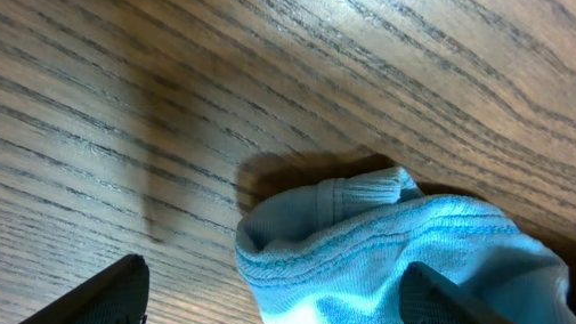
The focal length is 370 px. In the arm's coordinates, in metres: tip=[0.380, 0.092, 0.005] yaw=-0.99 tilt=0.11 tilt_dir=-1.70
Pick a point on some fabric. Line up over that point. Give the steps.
Fabric: at (333, 236)
Where the gripper would land: (273, 276)
Error right in the image ≈ 0.014 m
Error up in the image ≈ 0.015 m
Image right, in the arm's axes = (cos(yaw), sin(yaw)) = (cos(-0.99), sin(-0.99)) = (0.549, -0.836)
Image up, in the arm's axes = (-sin(yaw), cos(yaw)) = (0.836, 0.549)
Move = error right * image right + error up * image up = 0.014 * (0.549, -0.836) + 0.015 * (0.836, 0.549) = (0.020, -0.003) m
Goal = tip + move = (0.380, 0.092) + (0.020, -0.003) = (0.400, 0.089) m
Distance to move = sqrt(0.020^2 + (-0.003)^2) = 0.02022 m
Lined up to begin with (within 0.02 m)? 0.02022 >= 0.02, so no
